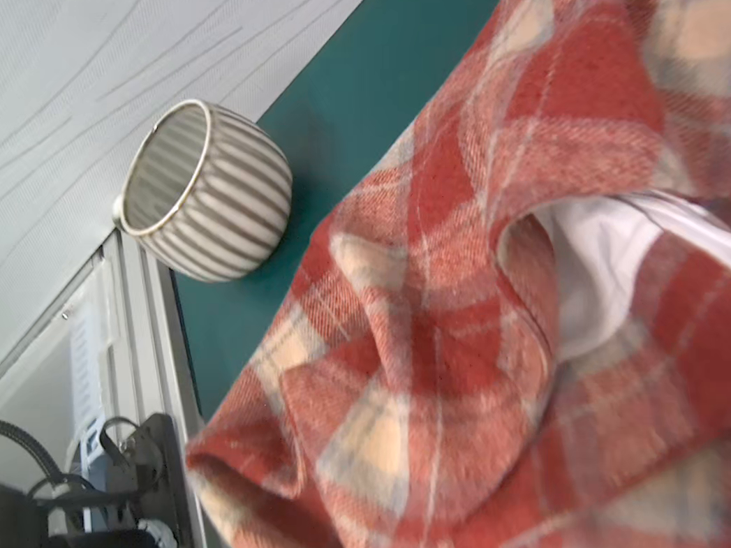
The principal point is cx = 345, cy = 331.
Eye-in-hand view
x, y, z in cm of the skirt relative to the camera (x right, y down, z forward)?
[8.9, 2.9, 15.6]

